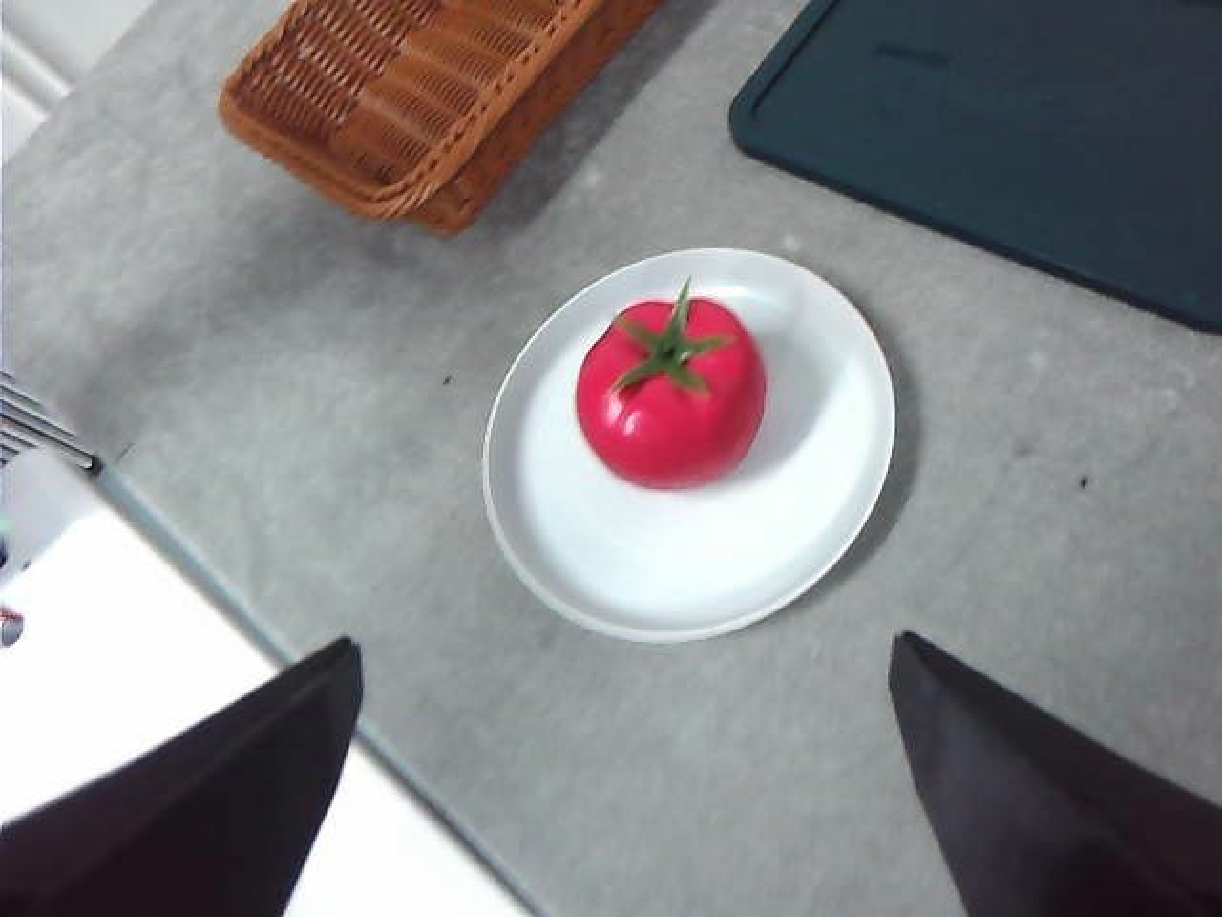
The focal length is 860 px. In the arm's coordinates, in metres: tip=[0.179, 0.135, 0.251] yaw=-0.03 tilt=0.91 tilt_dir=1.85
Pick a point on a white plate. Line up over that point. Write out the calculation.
White plate: at (634, 562)
Where the gripper would land: (847, 813)
Gap right in the image: about -0.079 m
Gap up in the image: about 0.102 m
Image right, in the arm's axes = (cos(yaw), sin(yaw)) = (cos(-0.03), sin(-0.03)) = (1.000, -0.030)
Image up, in the arm's axes = (-sin(yaw), cos(yaw)) = (0.030, 1.000)
Move = gap right * image right + gap up * image up = -0.079 * (1.000, -0.030) + 0.102 * (0.030, 1.000) = (-0.076, 0.104) m
Goal = tip + move = (0.179, 0.135) + (-0.076, 0.104) = (0.103, 0.239) m
Distance to move = sqrt((-0.076)^2 + 0.104^2) = 0.129 m
Lined up before moving (within 0.02 m)? 0.129 >= 0.02, so no
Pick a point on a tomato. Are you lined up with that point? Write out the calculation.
Tomato: at (673, 383)
Where the gripper would land: (847, 813)
Gap right in the image: about -0.042 m
Gap up in the image: about 0.150 m
Image right, in the arm's axes = (cos(yaw), sin(yaw)) = (cos(-0.03), sin(-0.03)) = (1.000, -0.030)
Image up, in the arm's axes = (-sin(yaw), cos(yaw)) = (0.030, 1.000)
Move = gap right * image right + gap up * image up = -0.042 * (1.000, -0.030) + 0.150 * (0.030, 1.000) = (-0.038, 0.151) m
Goal = tip + move = (0.179, 0.135) + (-0.038, 0.151) = (0.141, 0.286) m
Distance to move = sqrt((-0.038)^2 + 0.151^2) = 0.156 m
Lined up (within 0.02 m)? 0.156 >= 0.02, so no
